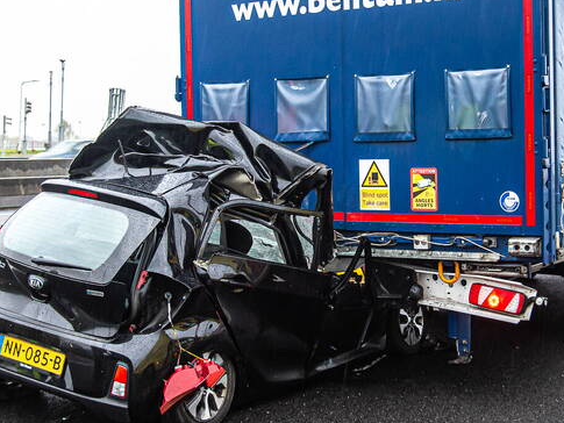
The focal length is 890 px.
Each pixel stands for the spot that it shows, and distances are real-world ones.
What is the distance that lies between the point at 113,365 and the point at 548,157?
273 centimetres

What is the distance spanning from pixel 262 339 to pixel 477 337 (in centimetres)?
263

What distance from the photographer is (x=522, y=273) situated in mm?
5342

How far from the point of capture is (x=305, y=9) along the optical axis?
6008mm

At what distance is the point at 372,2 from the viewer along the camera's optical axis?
18.8 ft

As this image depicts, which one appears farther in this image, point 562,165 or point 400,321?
point 400,321

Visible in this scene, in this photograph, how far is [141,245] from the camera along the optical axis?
4658 mm

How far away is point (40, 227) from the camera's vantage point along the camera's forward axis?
505 centimetres

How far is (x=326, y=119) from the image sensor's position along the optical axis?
19.6 ft

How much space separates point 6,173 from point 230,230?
20057mm

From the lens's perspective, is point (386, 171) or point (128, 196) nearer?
point (128, 196)

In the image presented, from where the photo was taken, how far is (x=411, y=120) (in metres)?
5.64

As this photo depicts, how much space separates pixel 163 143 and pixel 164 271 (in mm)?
1241

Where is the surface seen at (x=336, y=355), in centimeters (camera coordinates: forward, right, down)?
(580, 36, 92)

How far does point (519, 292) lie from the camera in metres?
5.27

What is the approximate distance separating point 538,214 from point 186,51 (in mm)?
2908

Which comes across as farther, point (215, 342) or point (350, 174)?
point (350, 174)

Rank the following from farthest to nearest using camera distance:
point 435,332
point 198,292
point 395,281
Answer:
point 435,332 > point 395,281 > point 198,292

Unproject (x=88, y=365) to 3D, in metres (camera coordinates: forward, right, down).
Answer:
(4.52, -0.94, 0.75)

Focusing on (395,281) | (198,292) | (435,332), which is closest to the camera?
(198,292)

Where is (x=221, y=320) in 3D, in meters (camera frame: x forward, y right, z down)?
(4.84, -0.32, 0.58)

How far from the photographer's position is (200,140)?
5.55 meters

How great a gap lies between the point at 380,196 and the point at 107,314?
201cm
